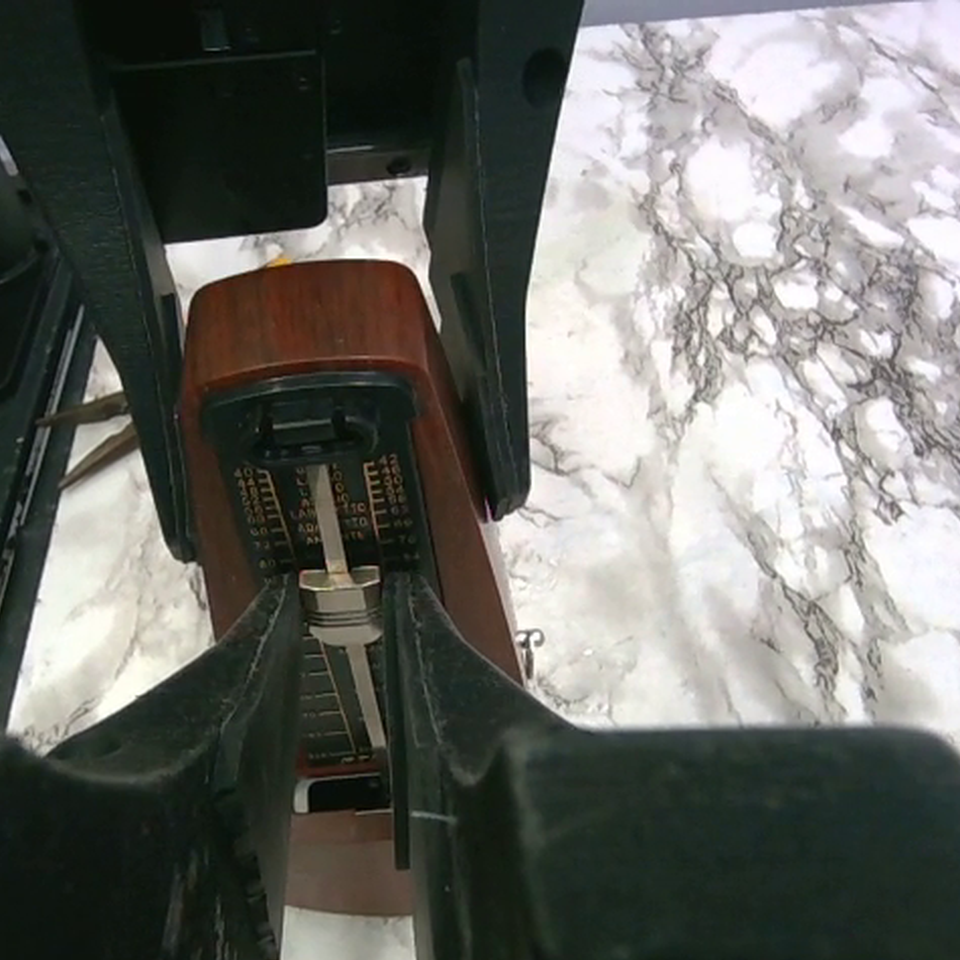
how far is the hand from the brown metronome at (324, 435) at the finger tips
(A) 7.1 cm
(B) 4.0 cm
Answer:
(B)
